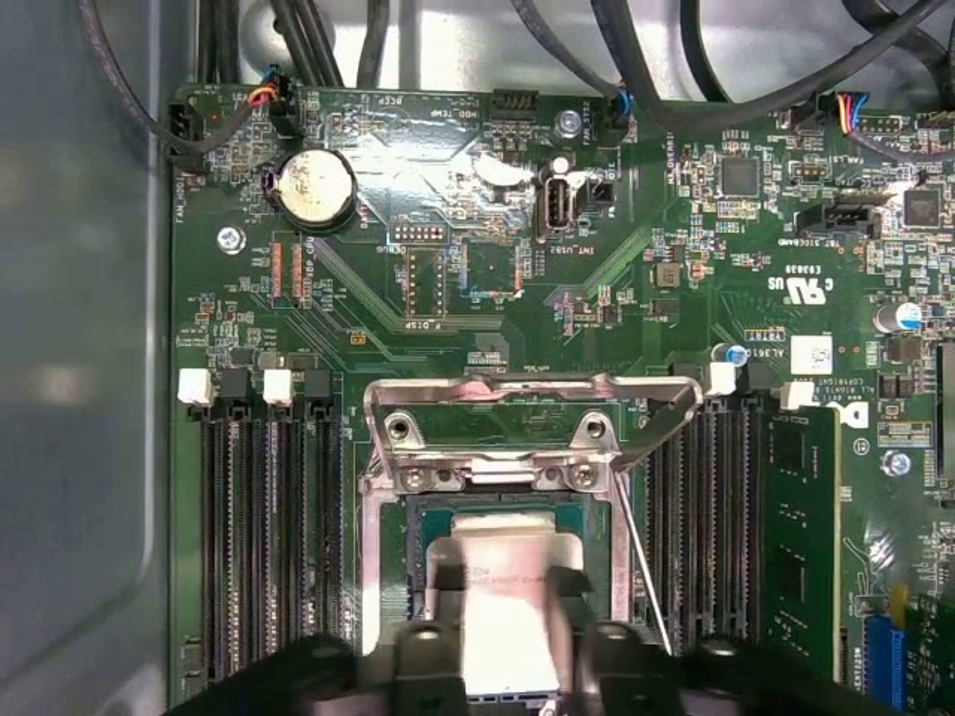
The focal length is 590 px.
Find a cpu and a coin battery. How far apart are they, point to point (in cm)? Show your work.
Cpu: at (500, 579), depth ~ 15.9 cm
Coin battery: at (315, 188), depth ~ 16.0 cm
Difference across the image ~ 11.7 cm
Depth difference = 16.0 - 15.9 = 0.1 cm
Straight-line distance = sqrt(difference across the image**2 + depth difference**2) = sqrt(11.7**2 + 0.1**2) = 11.7 cm
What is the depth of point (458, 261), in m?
0.169
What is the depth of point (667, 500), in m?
0.171
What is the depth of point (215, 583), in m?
0.161
